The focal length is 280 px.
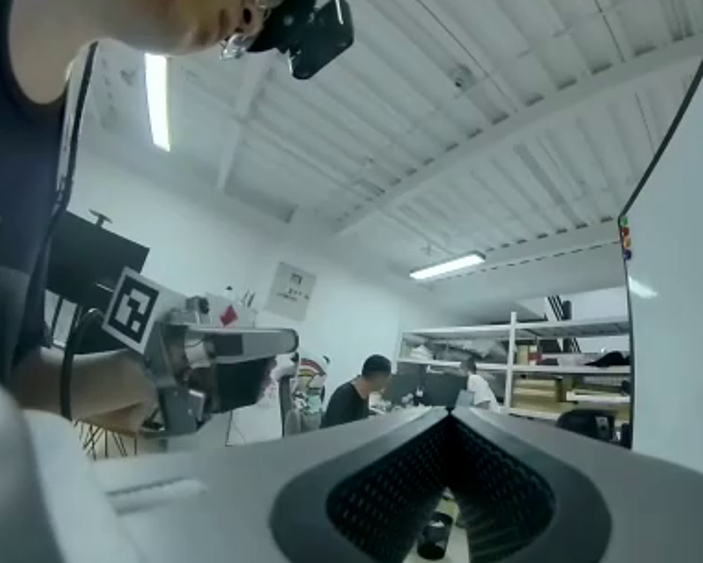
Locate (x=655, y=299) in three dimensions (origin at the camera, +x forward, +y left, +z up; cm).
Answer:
(34.0, -59.2, -4.3)

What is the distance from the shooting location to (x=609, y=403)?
53.48 inches

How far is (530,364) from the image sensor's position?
209.9 centimetres

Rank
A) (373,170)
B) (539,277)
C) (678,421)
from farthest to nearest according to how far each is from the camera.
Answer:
1. (539,277)
2. (373,170)
3. (678,421)

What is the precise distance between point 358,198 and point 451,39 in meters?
1.882

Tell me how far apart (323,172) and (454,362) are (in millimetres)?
2426

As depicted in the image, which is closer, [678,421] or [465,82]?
[678,421]

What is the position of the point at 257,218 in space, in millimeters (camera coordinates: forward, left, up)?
(3328, 1098, 703)

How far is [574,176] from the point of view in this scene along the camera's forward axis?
1581mm

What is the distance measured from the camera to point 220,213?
10.409ft

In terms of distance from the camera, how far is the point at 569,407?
5.400 ft

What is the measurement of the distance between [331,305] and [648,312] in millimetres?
3194

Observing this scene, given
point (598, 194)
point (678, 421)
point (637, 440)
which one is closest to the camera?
point (678, 421)

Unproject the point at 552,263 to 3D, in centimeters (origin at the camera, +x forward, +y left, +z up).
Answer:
(265.5, -228.1, 21.6)

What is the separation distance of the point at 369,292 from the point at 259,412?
190.3 centimetres

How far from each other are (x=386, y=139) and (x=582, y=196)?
1.697 metres

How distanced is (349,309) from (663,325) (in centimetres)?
330.5

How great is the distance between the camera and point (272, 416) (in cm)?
292.5

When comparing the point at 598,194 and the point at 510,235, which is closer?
the point at 598,194

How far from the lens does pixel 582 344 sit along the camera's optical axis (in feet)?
13.250

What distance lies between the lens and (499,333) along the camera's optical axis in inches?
104.23

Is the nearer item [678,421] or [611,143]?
[678,421]

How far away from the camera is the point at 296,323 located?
321.6cm
